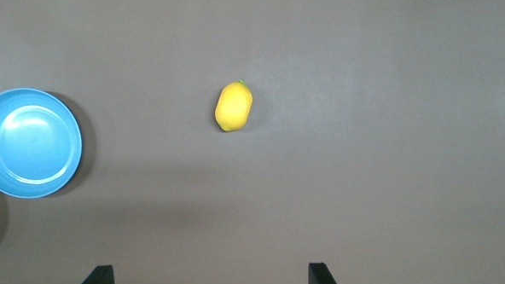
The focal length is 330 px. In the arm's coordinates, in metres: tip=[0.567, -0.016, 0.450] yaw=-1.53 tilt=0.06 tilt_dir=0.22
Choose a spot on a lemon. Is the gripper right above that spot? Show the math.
Lemon: at (233, 108)
Going straight down, the gripper lands at: (228, 167)
Offset right in the image ≈ 0.009 m
Offset up in the image ≈ 0.104 m
Image right, in the arm's axes = (cos(yaw), sin(yaw)) = (cos(-1.53), sin(-1.53)) = (0.041, -0.999)
Image up, in the arm's axes = (-sin(yaw), cos(yaw)) = (0.999, 0.041)
Move = offset right × image right + offset up × image up = 0.009 × (0.041, -0.999) + 0.104 × (0.999, 0.041) = (0.104, -0.005) m
Target = tip + move = (0.567, -0.016) + (0.104, -0.005) = (0.671, -0.021) m
Length of the move = √(0.104² + (-0.005)²) = 0.104 m
Lined up (within 0.02 m)? 0.104 ≥ 0.02, so no
